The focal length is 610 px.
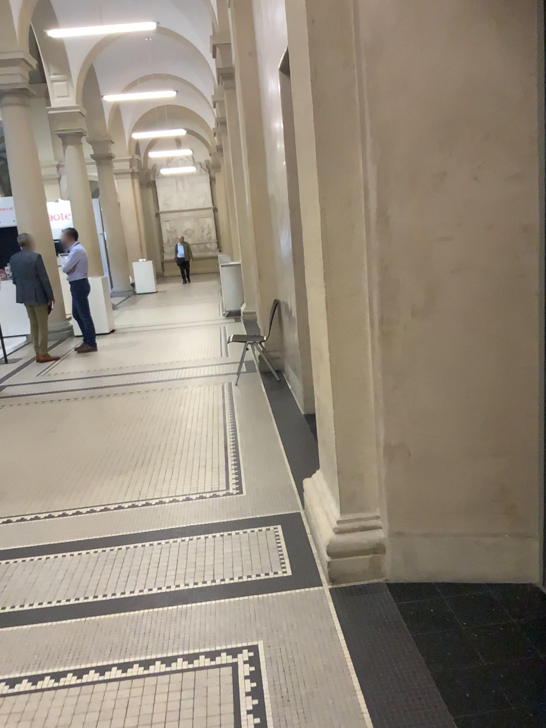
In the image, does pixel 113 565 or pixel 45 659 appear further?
pixel 113 565

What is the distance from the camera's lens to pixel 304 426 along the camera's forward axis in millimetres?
4551

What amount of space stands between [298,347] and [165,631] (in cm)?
269

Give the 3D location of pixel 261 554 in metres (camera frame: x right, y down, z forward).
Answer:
(-0.06, 0.92, 2.91)

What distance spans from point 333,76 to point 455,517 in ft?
5.97

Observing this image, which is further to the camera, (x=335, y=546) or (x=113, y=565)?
(x=113, y=565)

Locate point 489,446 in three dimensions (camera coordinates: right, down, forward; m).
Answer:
(0.86, 0.34, 2.43)

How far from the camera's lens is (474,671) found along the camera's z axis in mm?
2043

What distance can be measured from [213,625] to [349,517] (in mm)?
736

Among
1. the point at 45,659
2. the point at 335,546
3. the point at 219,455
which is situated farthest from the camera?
the point at 219,455

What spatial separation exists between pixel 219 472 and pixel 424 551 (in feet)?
5.69

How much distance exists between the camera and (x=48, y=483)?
4.02 metres

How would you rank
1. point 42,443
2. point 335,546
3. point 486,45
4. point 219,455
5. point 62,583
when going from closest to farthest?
point 486,45, point 335,546, point 62,583, point 219,455, point 42,443

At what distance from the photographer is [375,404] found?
2516 mm

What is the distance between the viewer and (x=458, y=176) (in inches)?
87.9

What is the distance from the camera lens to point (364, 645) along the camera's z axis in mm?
2209

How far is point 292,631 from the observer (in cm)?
232

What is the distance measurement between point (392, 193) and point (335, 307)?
502 mm

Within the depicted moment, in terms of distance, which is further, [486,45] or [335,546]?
[335,546]

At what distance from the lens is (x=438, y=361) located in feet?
7.84

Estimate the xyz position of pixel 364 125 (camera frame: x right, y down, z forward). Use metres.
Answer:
(0.34, -0.88, 2.27)

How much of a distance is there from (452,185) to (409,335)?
1.91 feet

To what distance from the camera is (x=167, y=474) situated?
13.2ft
